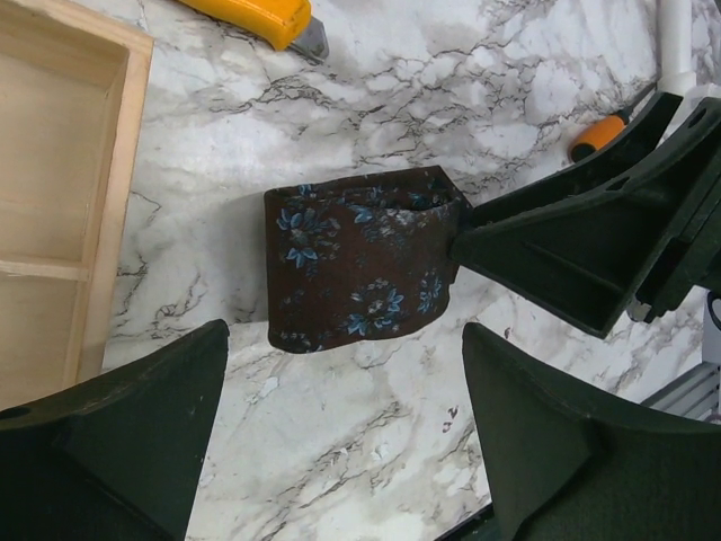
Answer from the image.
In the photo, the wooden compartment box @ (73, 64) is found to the left of the gripper.
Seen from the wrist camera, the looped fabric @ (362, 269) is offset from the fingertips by 6 mm right.
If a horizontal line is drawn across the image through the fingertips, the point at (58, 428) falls below it.
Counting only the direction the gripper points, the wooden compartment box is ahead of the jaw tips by 77 mm.
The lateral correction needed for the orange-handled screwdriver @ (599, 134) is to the right.
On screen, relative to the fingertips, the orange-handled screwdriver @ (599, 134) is higher.
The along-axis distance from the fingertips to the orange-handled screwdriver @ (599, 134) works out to 252 mm.
